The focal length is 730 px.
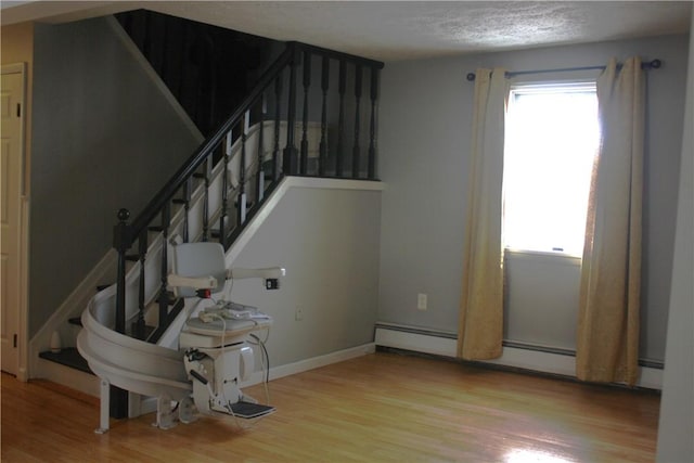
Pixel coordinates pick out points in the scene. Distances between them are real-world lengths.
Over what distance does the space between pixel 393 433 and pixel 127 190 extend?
2.74 m

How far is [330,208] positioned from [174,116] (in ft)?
4.79

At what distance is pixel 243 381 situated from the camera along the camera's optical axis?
13.7 feet

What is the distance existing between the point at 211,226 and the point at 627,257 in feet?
8.96

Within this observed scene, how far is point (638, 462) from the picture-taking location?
3574 millimetres

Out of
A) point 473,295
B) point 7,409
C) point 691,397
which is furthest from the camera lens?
point 473,295

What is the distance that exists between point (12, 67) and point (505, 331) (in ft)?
12.6

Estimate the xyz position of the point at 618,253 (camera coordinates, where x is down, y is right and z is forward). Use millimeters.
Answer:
(140, 1758, 4703)

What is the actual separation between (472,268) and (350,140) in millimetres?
1521

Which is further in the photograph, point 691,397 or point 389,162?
point 389,162

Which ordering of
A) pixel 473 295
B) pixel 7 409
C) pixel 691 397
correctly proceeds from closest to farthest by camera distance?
pixel 691 397, pixel 7 409, pixel 473 295

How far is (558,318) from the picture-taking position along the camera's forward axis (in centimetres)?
512

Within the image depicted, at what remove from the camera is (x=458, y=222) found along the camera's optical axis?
554cm

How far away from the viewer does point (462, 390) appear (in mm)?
4777

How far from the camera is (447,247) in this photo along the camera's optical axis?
560 cm

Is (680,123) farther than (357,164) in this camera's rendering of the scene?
No

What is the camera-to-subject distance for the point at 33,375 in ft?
15.6

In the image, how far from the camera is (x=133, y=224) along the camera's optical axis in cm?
402

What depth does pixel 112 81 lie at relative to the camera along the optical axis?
5188mm

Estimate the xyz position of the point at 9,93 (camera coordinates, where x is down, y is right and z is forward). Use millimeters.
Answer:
(-912, -2237, 4812)

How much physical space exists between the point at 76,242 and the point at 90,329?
4.47 ft

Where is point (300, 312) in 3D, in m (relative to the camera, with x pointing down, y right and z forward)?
(0.58, -0.33, 5.18)

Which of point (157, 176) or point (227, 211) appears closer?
point (227, 211)
